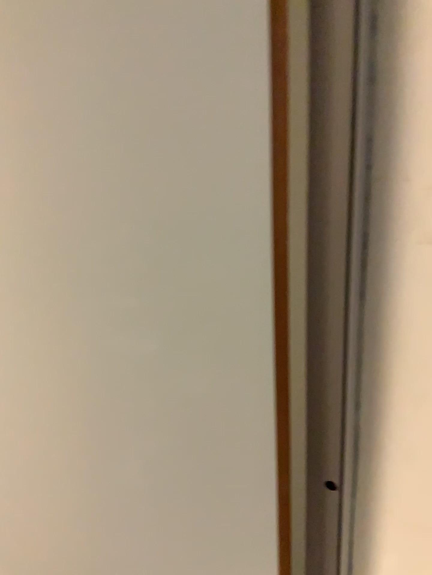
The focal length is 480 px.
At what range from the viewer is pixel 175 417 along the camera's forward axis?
51cm

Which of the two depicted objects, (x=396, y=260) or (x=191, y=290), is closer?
(x=191, y=290)

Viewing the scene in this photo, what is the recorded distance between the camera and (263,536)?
1.86ft

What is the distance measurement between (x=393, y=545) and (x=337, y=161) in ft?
1.56

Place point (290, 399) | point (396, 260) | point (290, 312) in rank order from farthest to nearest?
1. point (290, 399)
2. point (290, 312)
3. point (396, 260)

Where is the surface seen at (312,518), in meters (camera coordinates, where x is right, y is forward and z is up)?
(0.13, 0.66, -0.33)

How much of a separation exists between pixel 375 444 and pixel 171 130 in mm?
427

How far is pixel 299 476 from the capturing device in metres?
0.93

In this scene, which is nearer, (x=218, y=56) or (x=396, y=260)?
(x=218, y=56)

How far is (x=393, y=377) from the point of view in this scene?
54cm

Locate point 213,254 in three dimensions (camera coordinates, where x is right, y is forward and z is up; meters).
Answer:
(0.00, 0.45, 0.03)

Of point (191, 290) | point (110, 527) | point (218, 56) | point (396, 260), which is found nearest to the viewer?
point (218, 56)

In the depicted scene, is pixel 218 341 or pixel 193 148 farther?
pixel 218 341

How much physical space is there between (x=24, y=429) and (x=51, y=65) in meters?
0.36

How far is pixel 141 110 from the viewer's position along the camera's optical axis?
41 centimetres

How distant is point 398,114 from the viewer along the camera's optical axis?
1.50ft

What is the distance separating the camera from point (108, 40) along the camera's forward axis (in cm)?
39

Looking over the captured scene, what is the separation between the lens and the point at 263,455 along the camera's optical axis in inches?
20.7

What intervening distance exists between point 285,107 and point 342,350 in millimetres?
279

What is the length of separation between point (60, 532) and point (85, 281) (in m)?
0.31

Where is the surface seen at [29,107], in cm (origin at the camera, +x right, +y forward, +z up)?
(-16, 41, 15)

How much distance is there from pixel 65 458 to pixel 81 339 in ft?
0.47

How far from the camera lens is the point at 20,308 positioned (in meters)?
0.47
